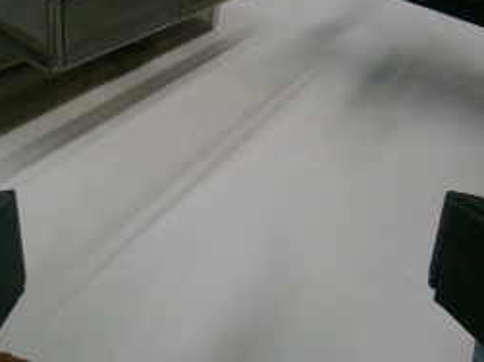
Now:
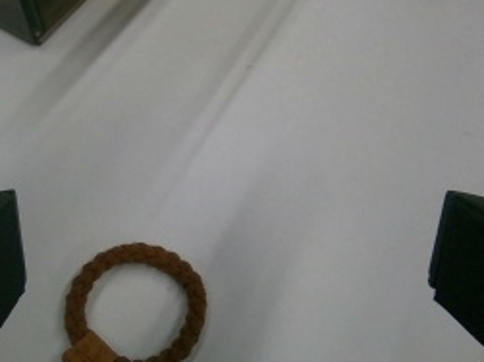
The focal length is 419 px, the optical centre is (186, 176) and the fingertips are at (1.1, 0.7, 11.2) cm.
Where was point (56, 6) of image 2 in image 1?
[9, 113]
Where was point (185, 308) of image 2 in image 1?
out of view
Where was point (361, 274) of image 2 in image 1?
out of view
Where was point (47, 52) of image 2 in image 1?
out of view
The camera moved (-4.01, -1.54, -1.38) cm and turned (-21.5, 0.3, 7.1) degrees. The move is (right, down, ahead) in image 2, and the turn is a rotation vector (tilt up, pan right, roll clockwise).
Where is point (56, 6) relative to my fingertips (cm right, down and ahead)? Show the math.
Same point in image 1: (9, 113)
Lens distortion: small
Without the rotation = (9, 113) rotated by (21.5, -0.3, -7.1) degrees = (-35, -39)
Disparity in x = -35 − 56 = -91 px
Pixels from centre = -35 − 186 = -221 px
Depth = (focal length × move right − pixels from centre × move ahead) / disparity = (419 × (-4.01) − (-221) × (-1.38)) / (-91) = (-1680.19 − 304.98) / (-91) = -1985.17 / (-91) = 21.8 cm
Right of the camera = (x − centre x) × depth / focal length = (56 − 186) × 21.8 / 419 = -6.8 cm
Down from the camera = (y − centre y) × depth / focal length = (6 − 176) × 21.8 / 419 = -8.8 cm
From the fingertips = (right, down, depth) − fingertips = (-6.8, -8.8, 21.8) − (1.1, 0.7, 11.2) = (-7.9, -9.5, 10.6) cm
Between the fingers? no
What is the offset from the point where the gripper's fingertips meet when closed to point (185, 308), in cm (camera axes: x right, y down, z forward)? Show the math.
Same point in image 1: out of view, so can't triangulate
Estimated depth ≈ 16.7 cm
Right of the camera = (x − centre x) × depth / focal length = (185 − 186) × 16.7 / 419 = 0.0 cm
Down from the camera = (y − centre y) × depth / focal length = (308 − 176) × 16.7 / 419 = 5.3 cm
From the fingertips = (right, down, depth) − fingertips = (0.0, 5.3, 16.7) − (1.1, 0.7, 11.2) = (-1.1, 4.6, 5.5) cm
Between the fingers? no
